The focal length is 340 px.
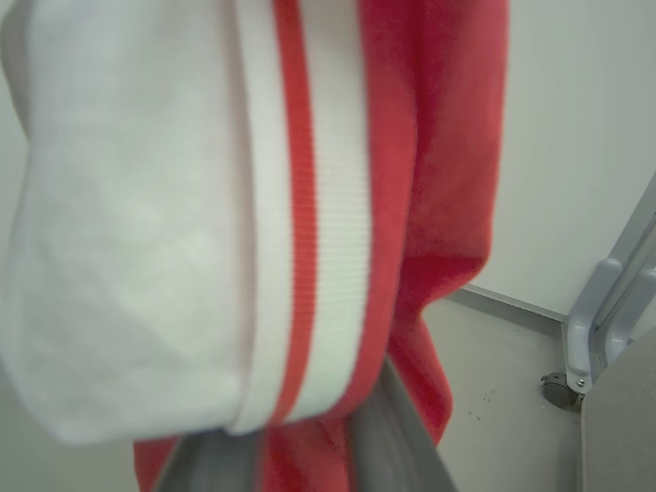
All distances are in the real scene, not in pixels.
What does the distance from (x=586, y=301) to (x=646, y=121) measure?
0.348 m

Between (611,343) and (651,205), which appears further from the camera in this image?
(611,343)

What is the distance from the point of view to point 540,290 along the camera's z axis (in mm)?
772

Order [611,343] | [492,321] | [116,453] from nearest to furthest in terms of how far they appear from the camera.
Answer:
[116,453], [611,343], [492,321]

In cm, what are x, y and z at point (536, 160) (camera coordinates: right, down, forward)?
(39.4, -16.3, 67.3)

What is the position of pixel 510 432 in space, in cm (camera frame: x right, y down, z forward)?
(31.5, 32.2, 60.6)

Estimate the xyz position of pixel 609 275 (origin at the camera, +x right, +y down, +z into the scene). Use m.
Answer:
(0.539, 0.056, 0.688)

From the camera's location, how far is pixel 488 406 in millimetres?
646

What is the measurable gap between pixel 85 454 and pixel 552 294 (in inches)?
36.71

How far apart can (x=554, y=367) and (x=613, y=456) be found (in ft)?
1.224

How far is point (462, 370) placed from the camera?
71.1 cm

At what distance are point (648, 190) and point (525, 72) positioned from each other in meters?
0.294

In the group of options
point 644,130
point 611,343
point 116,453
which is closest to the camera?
point 116,453

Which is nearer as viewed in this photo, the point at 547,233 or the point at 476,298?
the point at 547,233

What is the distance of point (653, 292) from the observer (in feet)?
2.179

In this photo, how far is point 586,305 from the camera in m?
0.728

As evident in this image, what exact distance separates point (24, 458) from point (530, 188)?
1011 mm

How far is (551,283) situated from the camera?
2.480 ft

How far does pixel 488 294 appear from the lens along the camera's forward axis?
2.704ft

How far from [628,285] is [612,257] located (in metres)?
0.060

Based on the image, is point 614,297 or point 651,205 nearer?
point 651,205

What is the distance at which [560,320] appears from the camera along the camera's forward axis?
2.557 ft

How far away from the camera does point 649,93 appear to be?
1.848 ft
